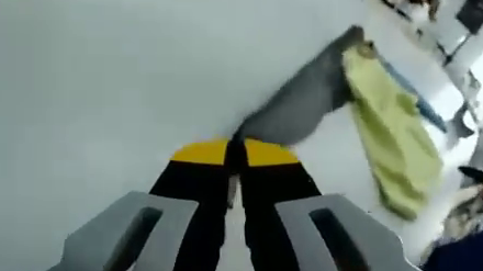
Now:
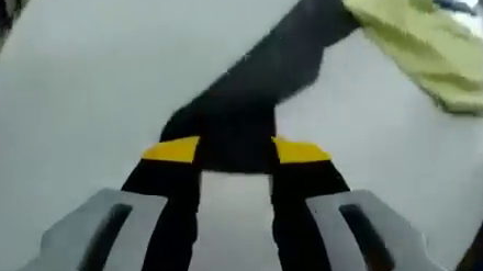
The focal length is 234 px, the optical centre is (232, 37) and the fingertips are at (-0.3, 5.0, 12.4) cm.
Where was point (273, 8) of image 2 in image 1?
[291, 51]
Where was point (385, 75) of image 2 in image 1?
[352, 153]
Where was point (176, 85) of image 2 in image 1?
[182, 88]
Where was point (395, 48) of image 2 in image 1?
[368, 132]
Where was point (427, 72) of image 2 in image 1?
[383, 165]
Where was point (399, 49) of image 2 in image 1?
[371, 134]
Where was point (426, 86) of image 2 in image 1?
[378, 176]
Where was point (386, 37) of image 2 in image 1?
[366, 119]
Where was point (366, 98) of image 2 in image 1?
[331, 167]
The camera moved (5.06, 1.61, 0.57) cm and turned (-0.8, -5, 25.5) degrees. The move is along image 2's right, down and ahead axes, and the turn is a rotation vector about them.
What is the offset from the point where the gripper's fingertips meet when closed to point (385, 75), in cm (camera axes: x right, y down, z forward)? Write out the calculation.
Match in image 1: (352, 153)
Lens distortion: too large to triangulate
Depth by eye ~ 22.9 cm
Right of the camera ~ 17.9 cm
Down from the camera ~ 4.4 cm
Offset = (right, down, depth) - fingertips = (17.9, 4.4, 22.9) - (-0.3, 5.0, 12.4) = (18.2, -0.6, 10.5) cm
Between the fingers? no
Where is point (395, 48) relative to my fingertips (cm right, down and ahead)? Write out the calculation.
Match in image 1: (368, 132)
Lens distortion: too large to triangulate
Depth by eye ~ 25.9 cm
Right of the camera ~ 21.9 cm
Down from the camera ~ 1.5 cm
Offset = (right, down, depth) - fingertips = (21.9, 1.5, 25.9) - (-0.3, 5.0, 12.4) = (22.2, -3.5, 13.5) cm
Between the fingers? no
